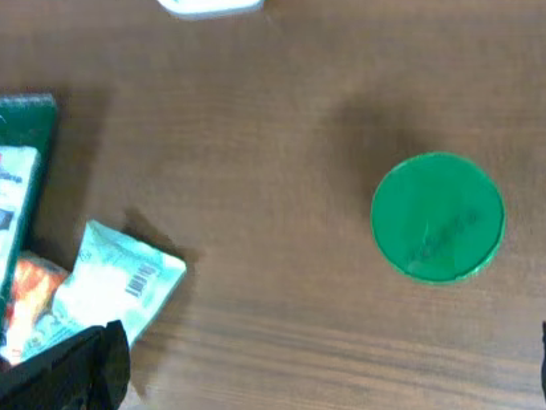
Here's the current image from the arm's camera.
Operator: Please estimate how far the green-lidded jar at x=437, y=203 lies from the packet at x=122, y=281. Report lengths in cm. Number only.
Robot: 23.0
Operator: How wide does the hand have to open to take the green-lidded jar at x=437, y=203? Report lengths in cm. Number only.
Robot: 6.4
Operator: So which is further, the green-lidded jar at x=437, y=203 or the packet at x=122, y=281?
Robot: packet
